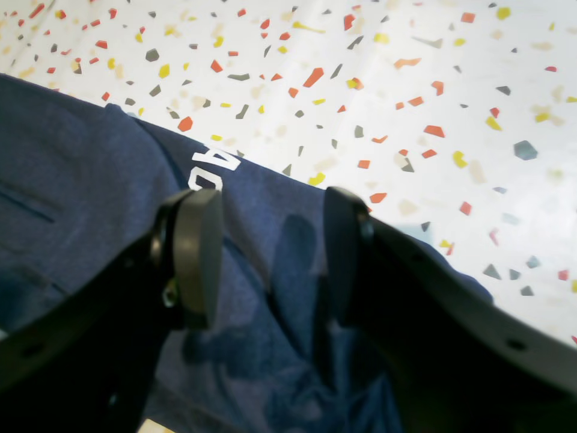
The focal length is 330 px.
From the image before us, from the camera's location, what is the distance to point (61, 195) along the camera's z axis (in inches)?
9.32

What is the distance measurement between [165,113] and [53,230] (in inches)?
5.21

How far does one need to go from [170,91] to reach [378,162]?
194mm

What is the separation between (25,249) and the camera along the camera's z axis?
8.95 inches

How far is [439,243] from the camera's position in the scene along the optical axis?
0.761 feet

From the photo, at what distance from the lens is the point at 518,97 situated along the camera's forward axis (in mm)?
253

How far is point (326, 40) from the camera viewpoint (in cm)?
28.6

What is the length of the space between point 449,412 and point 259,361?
13.9 cm

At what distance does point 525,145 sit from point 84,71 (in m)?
0.39

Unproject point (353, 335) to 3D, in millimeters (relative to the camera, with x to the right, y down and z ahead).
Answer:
(36, 66, 186)

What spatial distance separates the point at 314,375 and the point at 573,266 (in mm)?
180

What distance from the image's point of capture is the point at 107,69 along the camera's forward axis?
0.31 meters

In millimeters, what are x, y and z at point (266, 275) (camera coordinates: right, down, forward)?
(-15, 38, 215)

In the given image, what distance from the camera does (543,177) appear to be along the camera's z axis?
236 millimetres

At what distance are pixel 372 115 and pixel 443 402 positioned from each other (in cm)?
23.2

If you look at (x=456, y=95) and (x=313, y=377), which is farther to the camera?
(x=456, y=95)

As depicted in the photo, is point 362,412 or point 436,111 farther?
point 436,111

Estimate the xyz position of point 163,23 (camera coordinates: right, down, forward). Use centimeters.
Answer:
(-12.3, -18.9, 31.5)

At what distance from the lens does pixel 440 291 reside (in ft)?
0.22

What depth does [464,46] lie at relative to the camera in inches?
10.57
